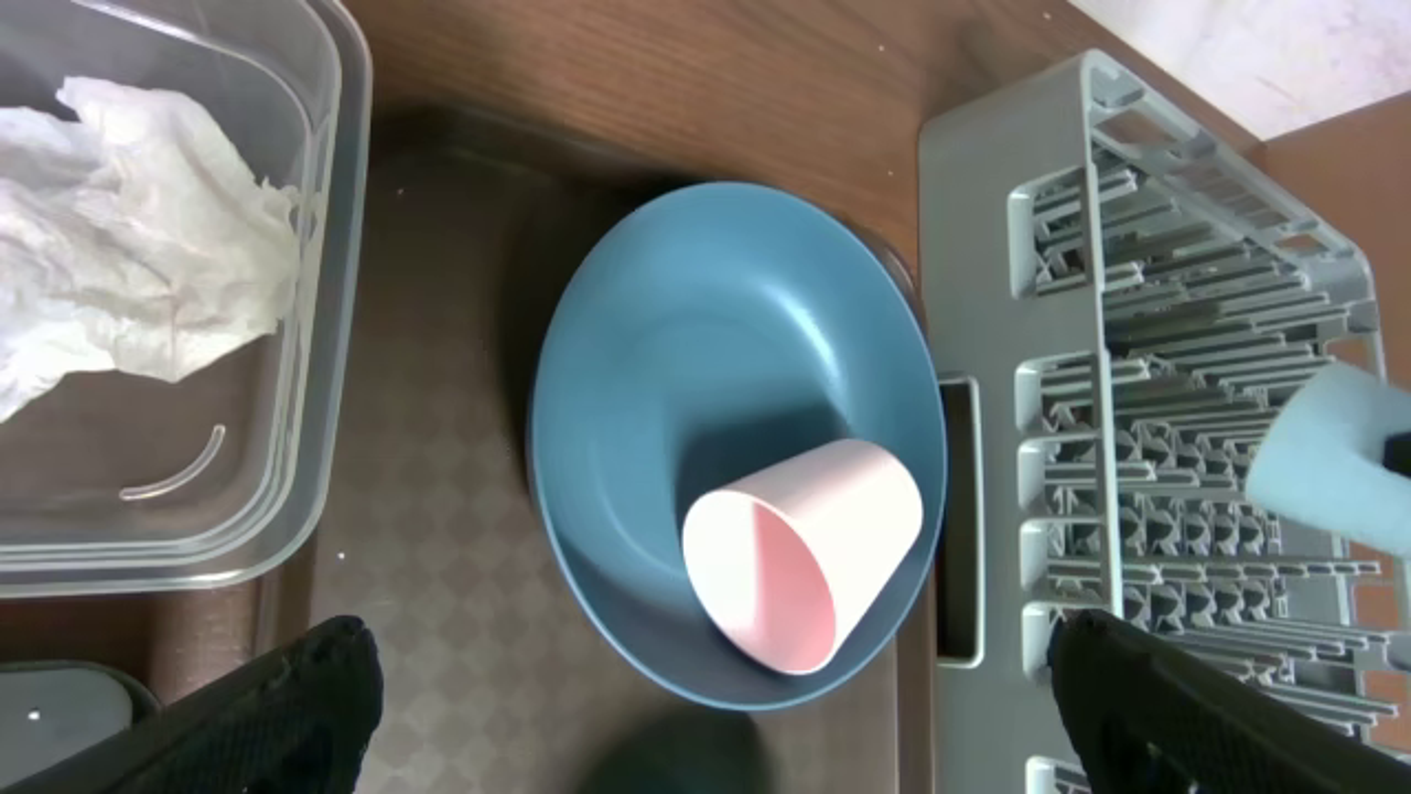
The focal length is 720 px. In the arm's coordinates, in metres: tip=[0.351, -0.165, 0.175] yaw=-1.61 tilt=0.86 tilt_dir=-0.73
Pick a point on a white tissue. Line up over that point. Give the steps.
White tissue: pixel (148, 243)
Going straight down, the gripper lands at: (389, 567)
Error right in the picture ≈ -0.071 m
Error up in the picture ≈ 0.078 m
Picture right, in the arm's axes = (cos(yaw), sin(yaw)) = (cos(-1.61), sin(-1.61)) = (-0.039, -0.999)
Picture up, in the arm's axes = (-sin(yaw), cos(yaw)) = (0.999, -0.039)
Move = error right · picture right + error up · picture up = -0.071 · (-0.039, -0.999) + 0.078 · (0.999, -0.039) = (0.081, 0.068) m
New position = tip + move = (0.351, -0.165) + (0.081, 0.068) = (0.432, -0.097) m
Distance to move = √(0.081² + 0.068²) = 0.106 m
Already lined up (within 0.02 m)? 0.106 ≥ 0.02, so no
